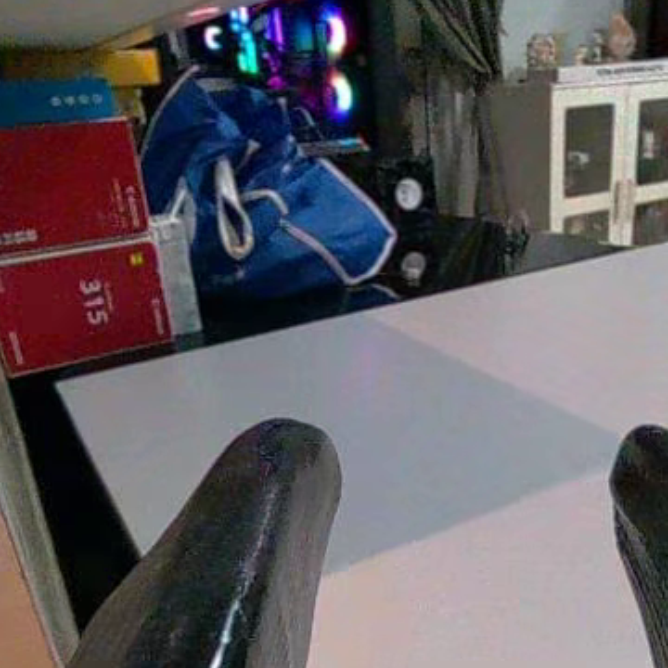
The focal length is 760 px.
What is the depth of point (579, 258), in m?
0.944
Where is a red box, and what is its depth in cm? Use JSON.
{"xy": [77, 305], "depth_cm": 67.9}
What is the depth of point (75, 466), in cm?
53.2
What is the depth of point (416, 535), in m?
0.401
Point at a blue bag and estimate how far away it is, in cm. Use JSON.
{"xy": [279, 221], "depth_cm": 81.6}
